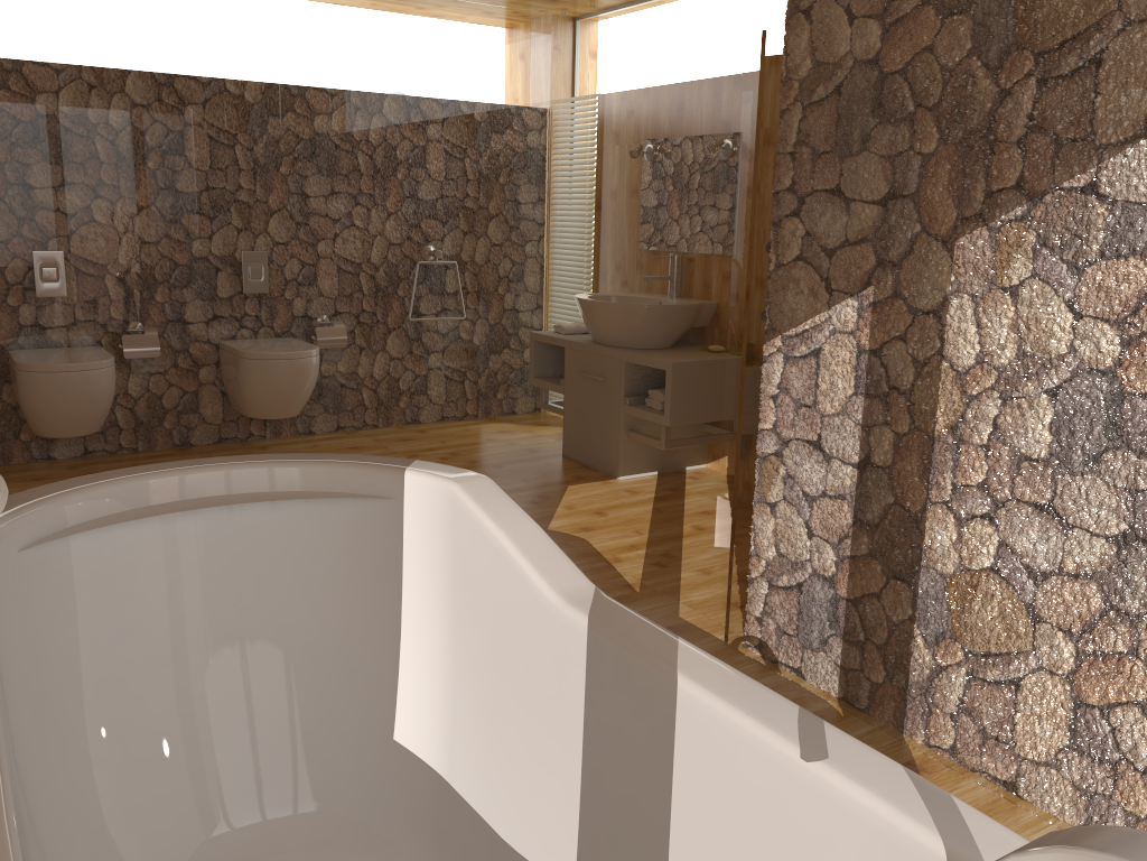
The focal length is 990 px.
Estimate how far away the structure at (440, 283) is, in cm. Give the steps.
Edge pixels: (431, 243), (431, 321)
Actual size ≈ 40.9 cm
Size in the image = 321 - 243 = 78 px
Distance = focal length · actual size / size in the image = 990 · 40.9 / 78 = 519.1 cm
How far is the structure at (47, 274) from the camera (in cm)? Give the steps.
Edge pixels: (48, 251), (51, 297)
Actual size ≈ 20.1 cm
Size in the image = √((51 - 48)² + (297 - 251)²) = 46 px
Distance = focal length · actual size / size in the image = 990 · 20.1 / 46 = 432.6 cm
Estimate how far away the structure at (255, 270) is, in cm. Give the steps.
Edge pixels: (254, 251), (255, 293)
Actual size ≈ 20.5 cm
Size in the image = √((255 - 254)² + (293 - 251)²) = 42 px
Distance = focal length · actual size / size in the image = 990 · 20.5 / 42 = 483.2 cm
